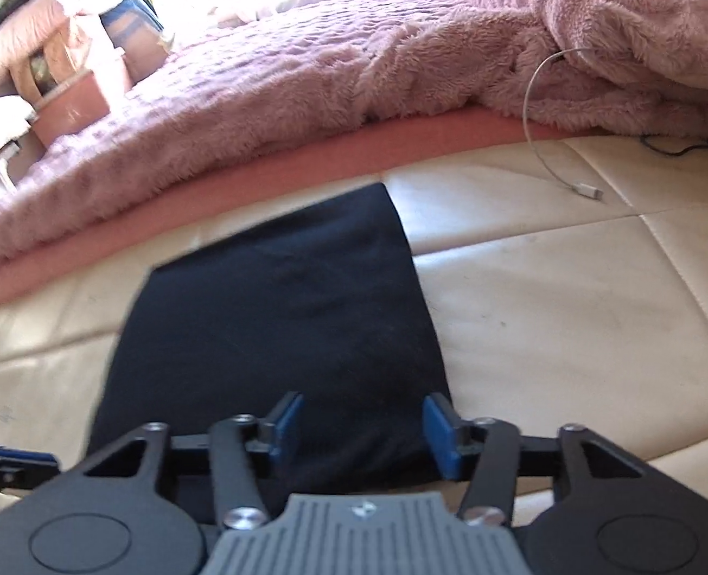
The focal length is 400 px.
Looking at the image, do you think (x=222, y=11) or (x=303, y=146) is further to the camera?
(x=222, y=11)

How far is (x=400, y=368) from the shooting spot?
0.564ft

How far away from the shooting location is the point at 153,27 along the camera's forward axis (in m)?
1.702

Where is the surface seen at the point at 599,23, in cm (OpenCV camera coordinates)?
(20.7, -23.0, 24.3)

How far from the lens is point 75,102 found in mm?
1523

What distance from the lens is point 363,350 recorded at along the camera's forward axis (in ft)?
0.591

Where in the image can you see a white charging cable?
[582, 189]

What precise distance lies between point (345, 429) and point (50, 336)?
42.2 centimetres

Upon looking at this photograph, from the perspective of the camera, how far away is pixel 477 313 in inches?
9.44

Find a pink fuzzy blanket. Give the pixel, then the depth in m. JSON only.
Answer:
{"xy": [316, 64], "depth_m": 0.454}

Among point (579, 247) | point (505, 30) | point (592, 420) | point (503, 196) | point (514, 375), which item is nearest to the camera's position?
point (592, 420)

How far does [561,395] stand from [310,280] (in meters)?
0.149

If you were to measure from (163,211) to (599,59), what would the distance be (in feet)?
1.694

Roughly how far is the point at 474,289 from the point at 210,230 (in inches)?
11.27

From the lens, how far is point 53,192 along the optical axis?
19.57 inches

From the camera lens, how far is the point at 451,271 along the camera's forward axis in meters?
0.269

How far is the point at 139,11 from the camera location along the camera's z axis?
1606 mm

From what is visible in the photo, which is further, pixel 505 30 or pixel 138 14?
pixel 138 14

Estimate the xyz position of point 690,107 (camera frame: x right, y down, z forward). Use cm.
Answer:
(36.2, -20.2, 29.1)
